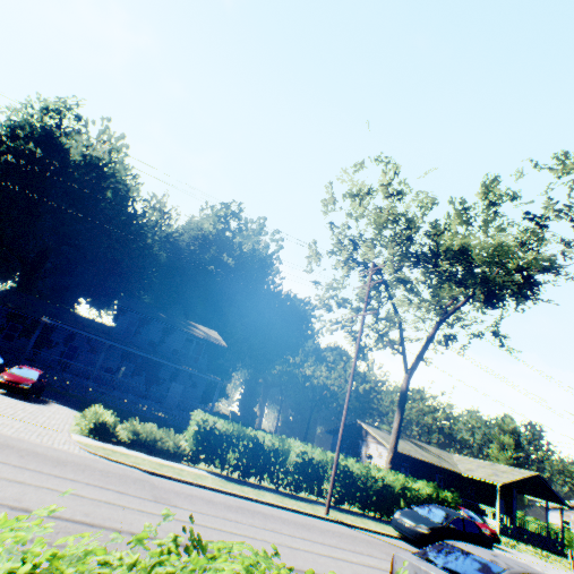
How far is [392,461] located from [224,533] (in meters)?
17.6

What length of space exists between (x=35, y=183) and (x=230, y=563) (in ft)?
165

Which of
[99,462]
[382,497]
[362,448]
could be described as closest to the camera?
[99,462]

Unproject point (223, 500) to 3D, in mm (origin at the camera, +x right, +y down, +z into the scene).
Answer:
(-2156, 7036, 12361)

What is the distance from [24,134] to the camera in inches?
1667

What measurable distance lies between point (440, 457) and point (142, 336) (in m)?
37.2

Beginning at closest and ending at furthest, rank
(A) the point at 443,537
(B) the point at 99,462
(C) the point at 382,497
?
(B) the point at 99,462
(A) the point at 443,537
(C) the point at 382,497

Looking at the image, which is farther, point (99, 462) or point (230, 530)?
point (99, 462)

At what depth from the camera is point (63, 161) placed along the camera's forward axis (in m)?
40.8

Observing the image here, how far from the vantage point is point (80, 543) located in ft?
6.02

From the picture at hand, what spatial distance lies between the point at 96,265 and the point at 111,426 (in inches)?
1576

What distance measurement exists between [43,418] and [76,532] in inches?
495

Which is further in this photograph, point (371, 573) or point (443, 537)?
point (443, 537)

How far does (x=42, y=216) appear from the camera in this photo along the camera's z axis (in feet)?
130

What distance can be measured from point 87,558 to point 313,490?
19.4 m

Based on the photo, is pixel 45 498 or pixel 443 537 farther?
pixel 443 537

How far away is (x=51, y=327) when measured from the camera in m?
30.9

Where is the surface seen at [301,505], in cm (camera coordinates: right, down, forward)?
(53, 910, 1593)

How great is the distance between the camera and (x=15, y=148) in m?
42.0

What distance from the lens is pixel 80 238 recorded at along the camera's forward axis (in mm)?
46532

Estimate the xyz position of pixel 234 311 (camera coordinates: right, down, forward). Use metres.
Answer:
(-8.69, 3.89, 58.90)

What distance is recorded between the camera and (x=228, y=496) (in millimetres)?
13328

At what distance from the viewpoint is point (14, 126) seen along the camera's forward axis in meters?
41.9
